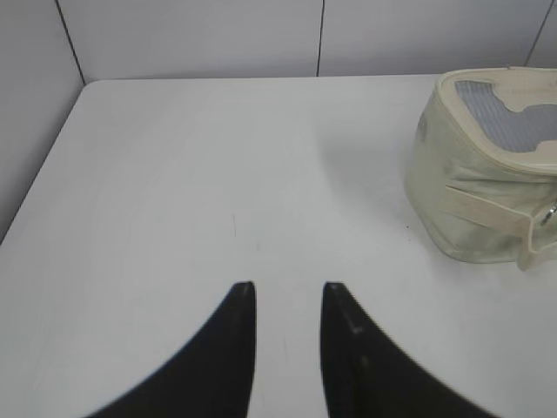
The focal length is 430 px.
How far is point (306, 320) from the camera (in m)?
0.389
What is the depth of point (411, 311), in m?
0.396
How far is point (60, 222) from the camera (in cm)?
47.9
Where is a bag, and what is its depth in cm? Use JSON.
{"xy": [480, 182], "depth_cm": 36.8}
